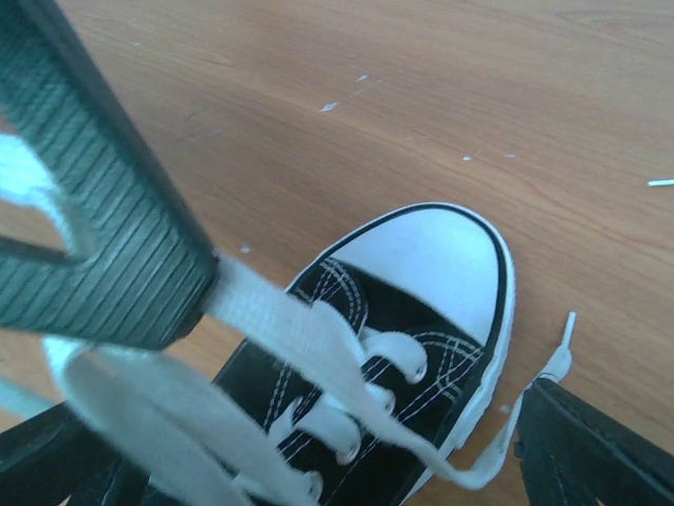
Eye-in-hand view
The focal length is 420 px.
Question: Estimate the true distance between point (121, 39) and point (562, 446). Measure in centimetres.
Answer: 44.0

Question: Estimate the true distance between point (329, 479) and point (509, 131). Measure in centimetres.
Answer: 22.1

Question: Estimate the true distance between point (322, 126) and point (91, 461). Measure in centimetres.
Answer: 23.7

Question: I'd like the distance from the camera to point (431, 308). Measure in centimetres.
Answer: 14.4

Question: Identify the one closer to the camera: point (509, 131) or point (329, 479).
Answer: point (329, 479)

Question: Compute the depth of point (121, 39) in camera coordinates. Measure in centimetres.
Answer: 36.9

Question: What is the depth value of point (562, 446) in centimetres?
Answer: 7.2

Question: What's the depth of point (322, 126) in this frame in centimetres?
Answer: 27.1

